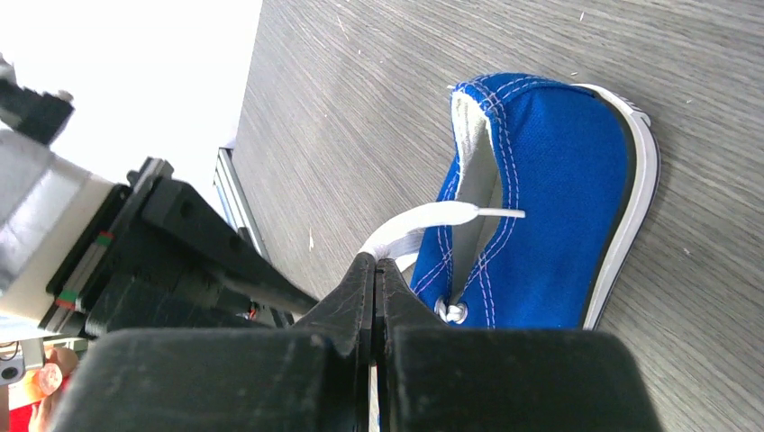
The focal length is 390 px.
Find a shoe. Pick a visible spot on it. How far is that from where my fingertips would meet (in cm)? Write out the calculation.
Where the fingertips would meet: pixel (376, 261), depth ~ 14.9 cm
Shoe: pixel (555, 162), depth ~ 13.3 cm
Ahead = object depth - fingertip depth = 13.3 - 14.9 = -1.6 cm
Right of the fingertips ~ 6.2 cm
Down from the fingertips ~ -3.6 cm
Straight-line distance = sqrt(ahead**2 + right**2 + down**2) = sqrt((-1.6)**2 + 6.2**2 + (-3.6)**2) = 7.3 cm
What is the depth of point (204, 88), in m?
0.636
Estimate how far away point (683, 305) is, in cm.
14.2
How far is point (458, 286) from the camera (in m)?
0.175
